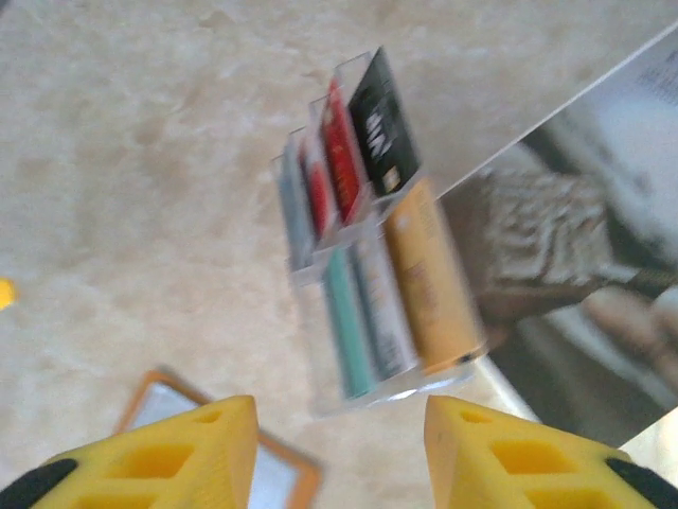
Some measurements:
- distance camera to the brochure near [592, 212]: 10 inches.
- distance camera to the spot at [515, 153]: 11 inches.
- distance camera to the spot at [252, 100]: 16 inches.
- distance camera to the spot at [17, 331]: 15 inches.
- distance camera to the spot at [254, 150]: 15 inches.
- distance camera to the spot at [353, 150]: 10 inches.
